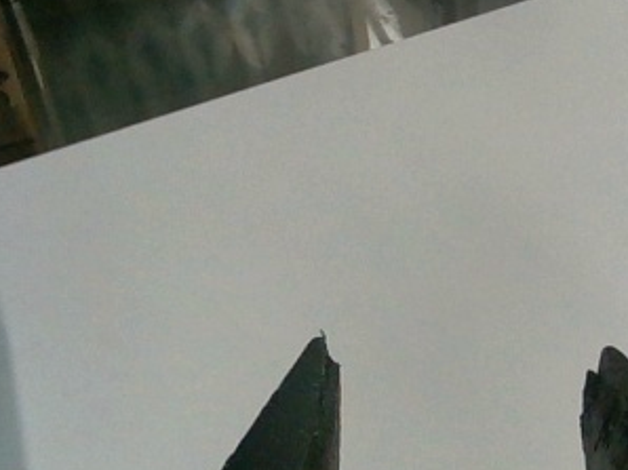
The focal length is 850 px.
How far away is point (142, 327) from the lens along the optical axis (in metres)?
0.515

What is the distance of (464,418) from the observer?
44.6 cm

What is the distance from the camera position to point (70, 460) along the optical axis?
44.6cm

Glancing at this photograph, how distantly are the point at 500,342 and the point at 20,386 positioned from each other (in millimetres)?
269

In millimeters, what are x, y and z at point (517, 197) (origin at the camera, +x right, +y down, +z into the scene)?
(142, -26, 583)

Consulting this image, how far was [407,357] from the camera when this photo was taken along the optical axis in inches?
18.91

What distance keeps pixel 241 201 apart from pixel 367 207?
9.0cm

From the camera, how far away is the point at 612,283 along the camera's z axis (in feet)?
1.675

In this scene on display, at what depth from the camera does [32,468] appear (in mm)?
446

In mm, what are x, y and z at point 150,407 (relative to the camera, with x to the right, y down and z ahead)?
(-86, 92, 468)

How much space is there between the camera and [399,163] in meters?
0.626

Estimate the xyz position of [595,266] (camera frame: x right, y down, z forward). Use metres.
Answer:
(0.177, 0.020, 0.523)

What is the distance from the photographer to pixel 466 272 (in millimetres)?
529

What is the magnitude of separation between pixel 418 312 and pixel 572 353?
9.2cm

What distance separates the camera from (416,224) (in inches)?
22.44
